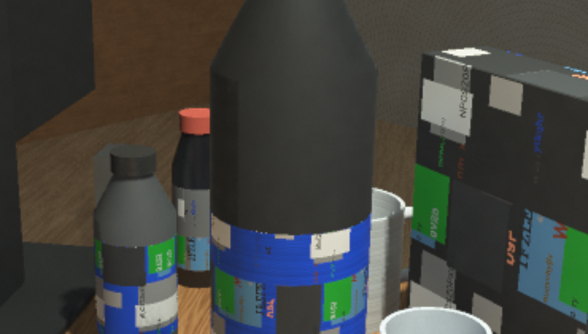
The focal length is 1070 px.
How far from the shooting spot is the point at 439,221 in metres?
0.695

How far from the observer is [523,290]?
636 millimetres

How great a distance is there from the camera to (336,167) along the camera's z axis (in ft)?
1.787

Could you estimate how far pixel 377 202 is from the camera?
32.80 inches

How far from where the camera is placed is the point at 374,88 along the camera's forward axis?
0.556 m

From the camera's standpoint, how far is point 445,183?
684 millimetres

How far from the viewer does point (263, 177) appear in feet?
1.780

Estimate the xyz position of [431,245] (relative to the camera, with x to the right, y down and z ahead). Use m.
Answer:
(0.091, 0.052, 0.706)

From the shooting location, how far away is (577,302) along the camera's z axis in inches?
23.58

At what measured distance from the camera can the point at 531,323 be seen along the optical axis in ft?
2.080
